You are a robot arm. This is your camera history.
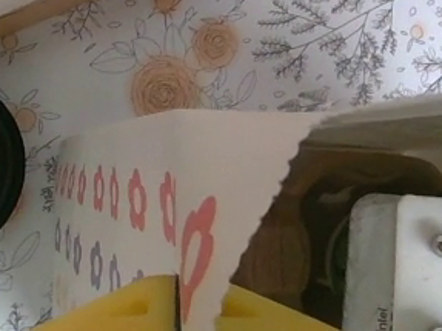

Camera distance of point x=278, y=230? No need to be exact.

The camera is 13 in from point x=278, y=230.

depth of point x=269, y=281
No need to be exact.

Roughly 13 in from the viewpoint.

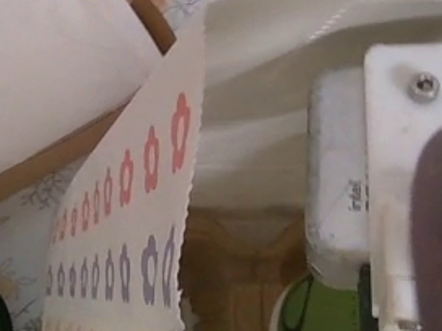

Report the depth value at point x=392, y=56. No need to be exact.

It's 5 in away.

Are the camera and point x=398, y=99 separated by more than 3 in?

Yes

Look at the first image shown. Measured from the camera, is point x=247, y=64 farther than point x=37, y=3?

Yes

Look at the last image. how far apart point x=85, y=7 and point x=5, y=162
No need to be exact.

Close to 4 in.

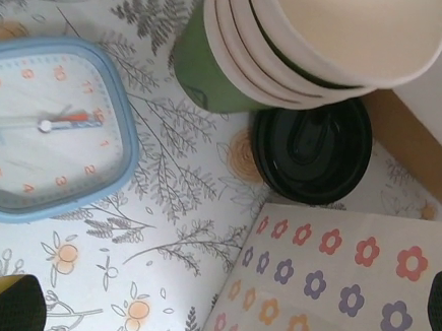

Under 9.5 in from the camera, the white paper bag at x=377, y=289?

Yes

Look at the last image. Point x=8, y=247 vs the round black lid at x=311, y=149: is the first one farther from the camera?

No

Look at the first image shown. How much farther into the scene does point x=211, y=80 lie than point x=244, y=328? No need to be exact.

Around 10 in deeper.

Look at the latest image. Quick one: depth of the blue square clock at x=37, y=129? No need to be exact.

About 8 in.

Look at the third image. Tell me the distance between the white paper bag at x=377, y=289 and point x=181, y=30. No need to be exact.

8 in or so.

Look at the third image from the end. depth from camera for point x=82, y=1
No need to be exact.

That's 12 in.

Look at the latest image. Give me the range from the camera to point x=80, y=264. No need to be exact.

Its depth is about 10 in.

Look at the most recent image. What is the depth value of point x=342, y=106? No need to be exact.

Roughly 11 in.

